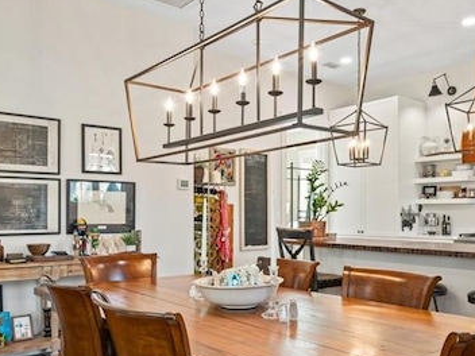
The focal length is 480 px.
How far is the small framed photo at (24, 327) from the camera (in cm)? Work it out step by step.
Opposite edges: (22, 314), (22, 340)
Actual size: about 21.8 cm
Size in the image = 340 - 314 = 26 px
Distance from the camera = focal length * actual size / size in the image = 480 * 21.8 / 26 = 402.5 cm
